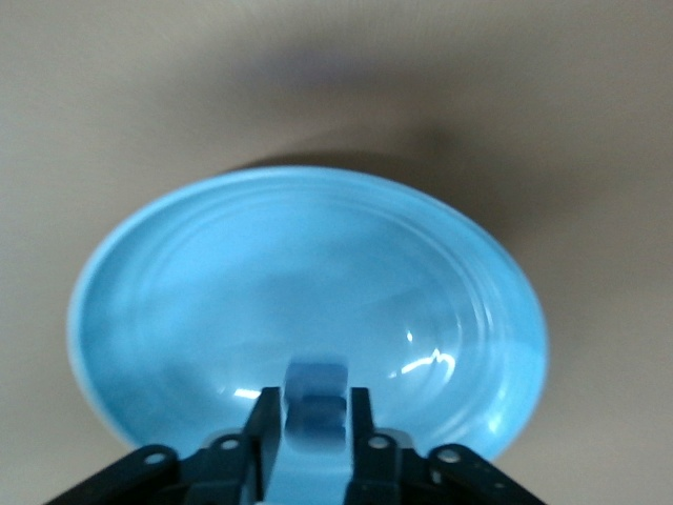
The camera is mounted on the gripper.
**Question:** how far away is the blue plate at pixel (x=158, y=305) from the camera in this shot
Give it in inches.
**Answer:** The camera is 7.0 in from the blue plate at pixel (x=158, y=305).

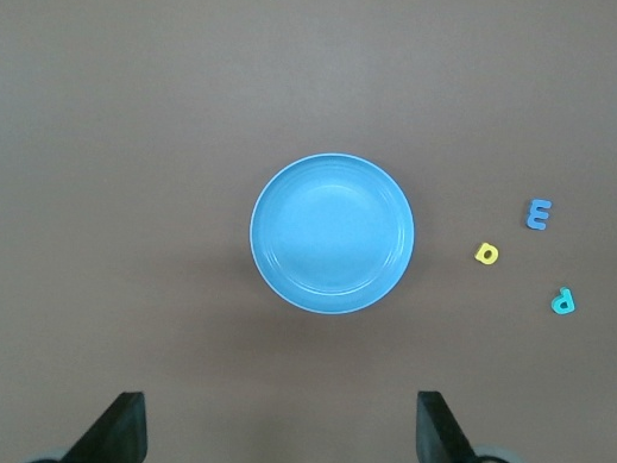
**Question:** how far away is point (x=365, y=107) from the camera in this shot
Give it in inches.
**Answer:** The camera is 21.8 in from point (x=365, y=107).

